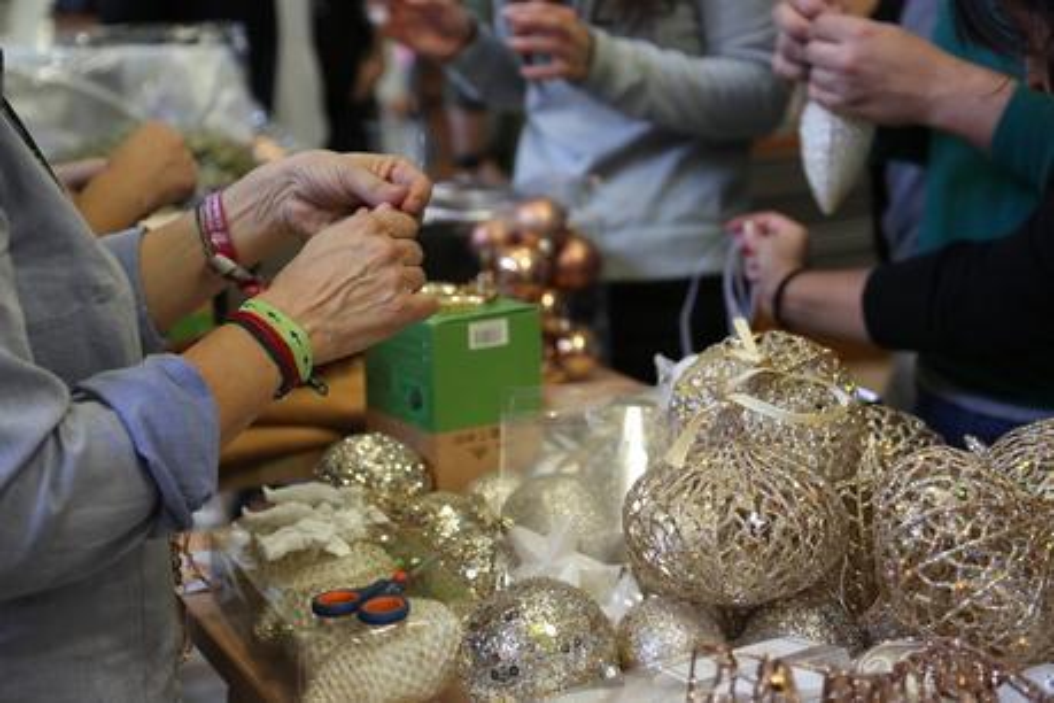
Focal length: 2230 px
- Tell me the distance from the viewpoint to the scissors @ (366, 603). In m, please.
- 1.31 m
- nearer the camera? the green cardboard box @ (455, 384) or the gold wire mesh ball ornament @ (733, 527)
- The gold wire mesh ball ornament
- will need to grip the gold wire mesh ball ornament @ (733, 527), how wide is it
In m, please.
- 0.12 m
